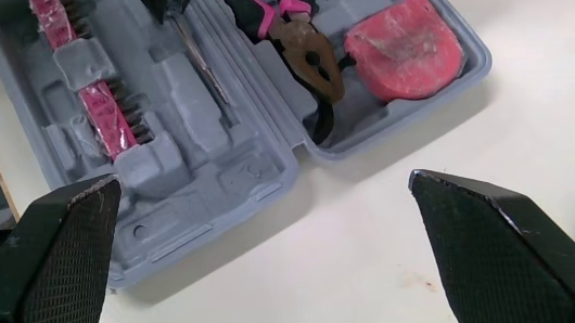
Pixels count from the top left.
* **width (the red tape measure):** 2 inches
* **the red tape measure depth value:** 9 inches
